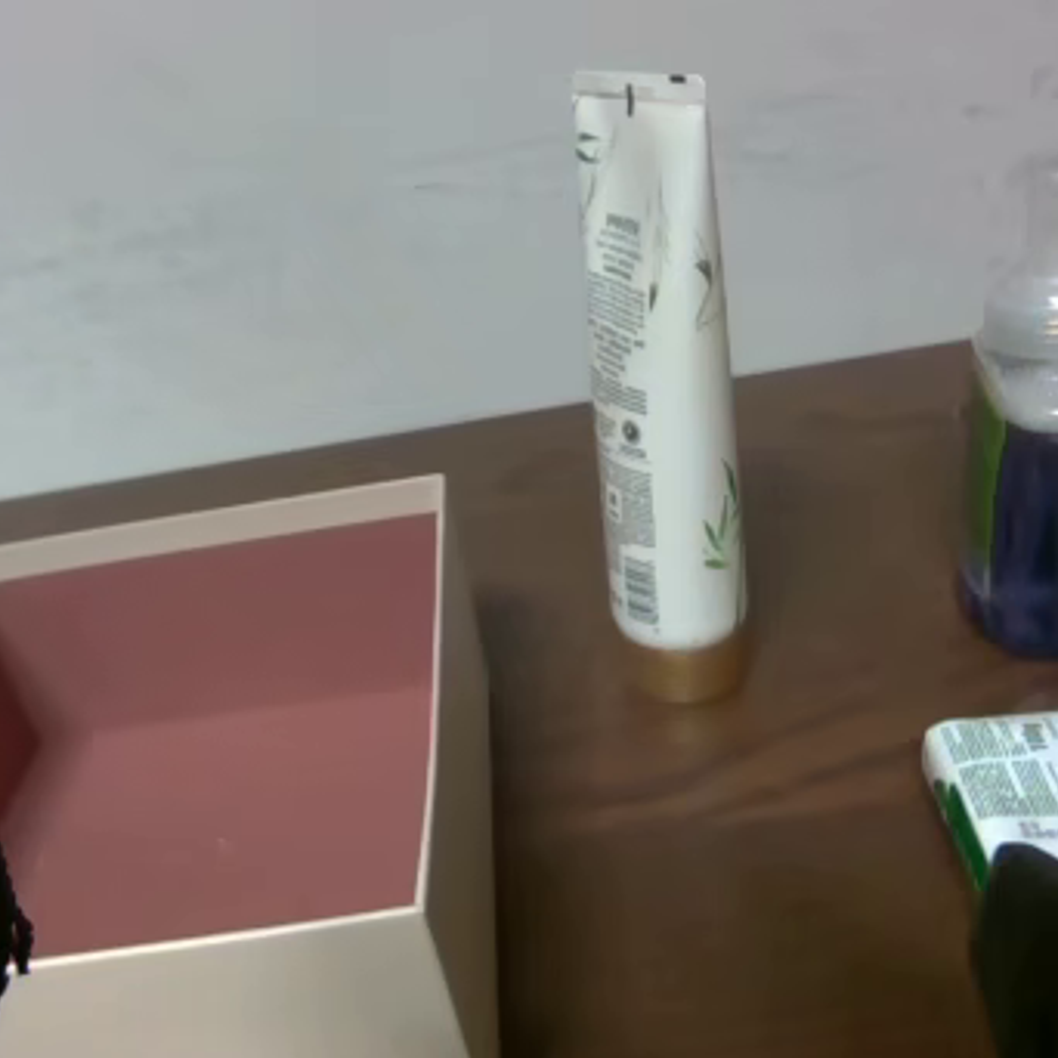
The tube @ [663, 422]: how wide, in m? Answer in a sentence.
A grasp on the tube @ [663, 422] requires a jaw opening of about 0.042m.
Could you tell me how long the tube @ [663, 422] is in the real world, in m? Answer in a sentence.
Judging from the image, the tube @ [663, 422] is about 0.207m long.
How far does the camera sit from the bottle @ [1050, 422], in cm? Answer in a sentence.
The bottle @ [1050, 422] is at a depth of 30.7cm.
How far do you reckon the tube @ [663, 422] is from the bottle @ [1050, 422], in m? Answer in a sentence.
The bottle @ [1050, 422] lies at a distance from the tube @ [663, 422] of about 0.119m.
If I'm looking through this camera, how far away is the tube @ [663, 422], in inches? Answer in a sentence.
Relative to the camera, the tube @ [663, 422] sits at a depth of 12.1in.
